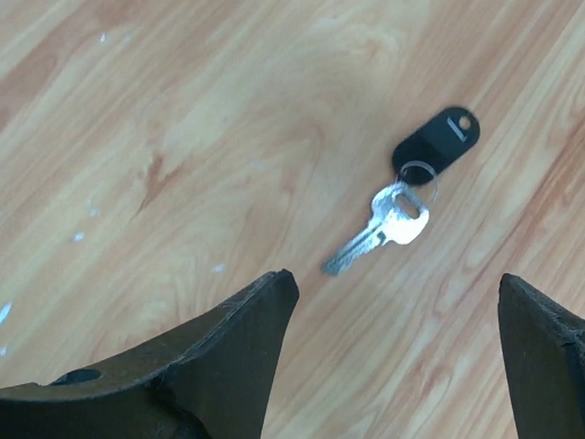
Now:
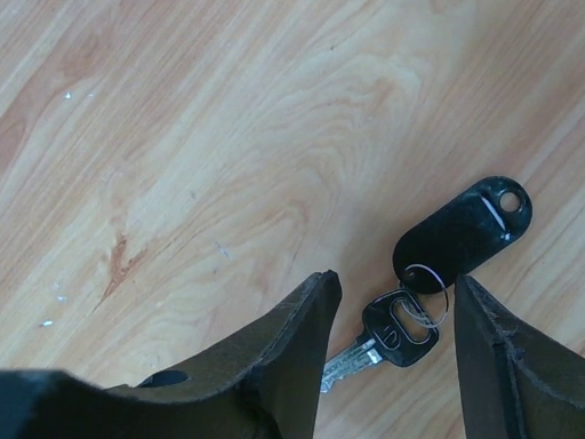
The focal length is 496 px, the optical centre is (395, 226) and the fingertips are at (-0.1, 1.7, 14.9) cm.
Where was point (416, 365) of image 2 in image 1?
[414, 241]
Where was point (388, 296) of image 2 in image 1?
[390, 189]
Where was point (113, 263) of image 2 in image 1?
[150, 179]
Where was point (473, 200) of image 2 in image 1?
[441, 123]
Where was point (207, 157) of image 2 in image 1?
[237, 91]
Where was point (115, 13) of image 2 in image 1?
out of view
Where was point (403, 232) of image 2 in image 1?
[397, 144]
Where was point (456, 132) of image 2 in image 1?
[425, 77]
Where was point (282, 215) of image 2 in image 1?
[303, 135]
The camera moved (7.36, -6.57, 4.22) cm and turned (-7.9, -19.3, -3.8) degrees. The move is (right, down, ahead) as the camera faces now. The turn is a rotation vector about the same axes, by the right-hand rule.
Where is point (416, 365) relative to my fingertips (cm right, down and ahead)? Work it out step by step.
In image 1: (414, 241)
Lens distortion: small
Without the rotation = (414, 241) rotated by (7.9, 19.3, 3.8) degrees = (592, 178)
Parallax in y = 178 - 365 = -187 px
Pixels from centre = 178 - 226 = -48 px
Depth = (focal length · move down - pixels from centre · move ahead) / parallax = (496 · (-6.57) - (-48) · 4.22) / (-187) = (-3258.72 - (-202.56)) / (-187) = -3056.16 / (-187) = 16.3 cm
Right of the camera = (x - centre x) · depth / focal length = (416 - 395) · 16.3 / 496 = 0.7 cm
Down from the camera = (y - centre y) · depth / focal length = (365 - 226) · 16.3 / 496 = 4.6 cm
Offset = (right, down, depth) - fingertips = (0.7, 4.6, 16.3) - (-0.1, 1.7, 14.9) = (0.8, 2.9, 1.4) cm
Would the fingertips close on that exact spot? no
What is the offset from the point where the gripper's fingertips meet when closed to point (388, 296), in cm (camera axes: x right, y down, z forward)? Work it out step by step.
In image 1: (390, 189)
Lens distortion: small
Without the rotation = (390, 189) rotated by (7.9, 19.3, 3.8) degrees = (570, 120)
Parallax in x = 570 - 388 = 182 px
Pixels from centre = 570 - 395 = 175 px
Depth = (focal length · move right - pixels from centre · move ahead) / parallax = (496 · 7.36 - 175 · 4.22) / 182 = (3650.56 - 738.5) / 182 = 2912.06 / 182 = 16.0 cm
Right of the camera = (x - centre x) · depth / focal length = (388 - 395) · 16.0 / 496 = -0.2 cm
Down from the camera = (y - centre y) · depth / focal length = (296 - 226) · 16.0 / 496 = 2.3 cm
Offset = (right, down, depth) - fingertips = (-0.2, 2.3, 16.0) - (-0.1, 1.7, 14.9) = (-0.1, 0.6, 1.1) cm
Would the fingertips close on that exact spot? maybe
